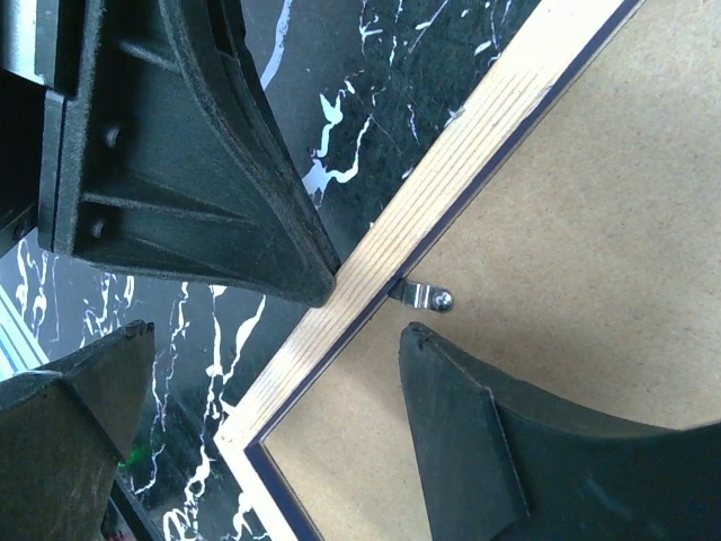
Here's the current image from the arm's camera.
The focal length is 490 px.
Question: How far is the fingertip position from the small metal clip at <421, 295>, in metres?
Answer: Roughly 0.047 metres.

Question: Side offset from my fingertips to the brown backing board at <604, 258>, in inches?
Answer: Estimate: 3.2 inches to the right.

